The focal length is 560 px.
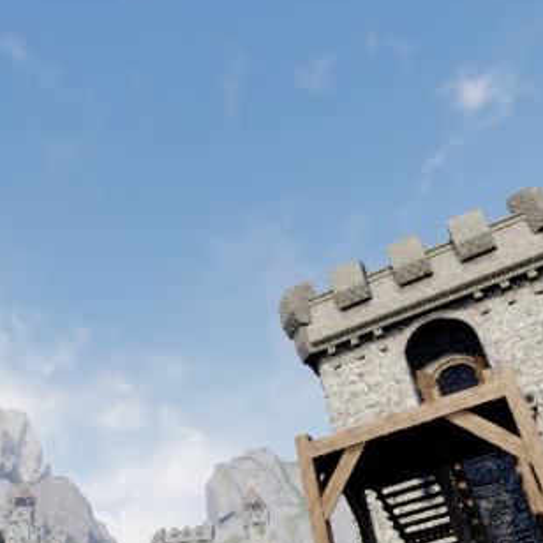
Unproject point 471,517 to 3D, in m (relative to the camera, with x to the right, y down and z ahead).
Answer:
(4.99, 6.12, 13.03)

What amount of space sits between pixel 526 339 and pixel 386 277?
591 cm

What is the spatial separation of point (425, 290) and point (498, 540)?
9.44 metres

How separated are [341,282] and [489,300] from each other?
581 cm

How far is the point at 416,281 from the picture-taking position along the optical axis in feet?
72.7

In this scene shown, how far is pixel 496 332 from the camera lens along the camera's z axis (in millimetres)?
20186

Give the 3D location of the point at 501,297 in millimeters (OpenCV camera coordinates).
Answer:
(8653, 1067, 20810)

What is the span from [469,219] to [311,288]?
704 cm

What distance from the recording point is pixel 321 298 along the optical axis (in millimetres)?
23811

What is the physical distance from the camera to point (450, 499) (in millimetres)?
11320

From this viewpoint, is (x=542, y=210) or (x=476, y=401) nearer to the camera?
(x=476, y=401)

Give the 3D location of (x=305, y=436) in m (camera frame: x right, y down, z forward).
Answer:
(0.68, 3.19, 10.40)

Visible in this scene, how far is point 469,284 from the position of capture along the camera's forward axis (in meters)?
21.2

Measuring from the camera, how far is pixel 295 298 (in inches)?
943

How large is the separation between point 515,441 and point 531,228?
1431cm

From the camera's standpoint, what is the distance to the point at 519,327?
19905 mm

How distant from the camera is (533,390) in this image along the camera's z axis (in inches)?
729

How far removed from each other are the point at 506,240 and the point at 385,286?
4857mm

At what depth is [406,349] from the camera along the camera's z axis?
21.5 metres
